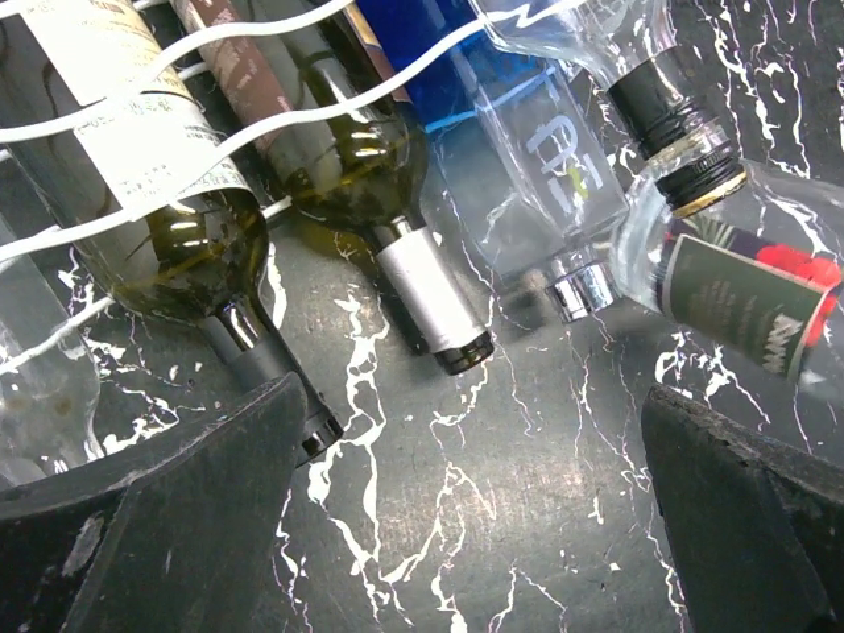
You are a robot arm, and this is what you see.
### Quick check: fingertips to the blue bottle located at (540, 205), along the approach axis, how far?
14.1 cm more.

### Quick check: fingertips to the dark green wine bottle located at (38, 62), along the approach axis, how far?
12.9 cm more.

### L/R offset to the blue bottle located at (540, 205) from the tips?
From here, 3.3 cm right.

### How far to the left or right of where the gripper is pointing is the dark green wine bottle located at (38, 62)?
Roughly 16.3 cm left for the dark green wine bottle located at (38, 62).

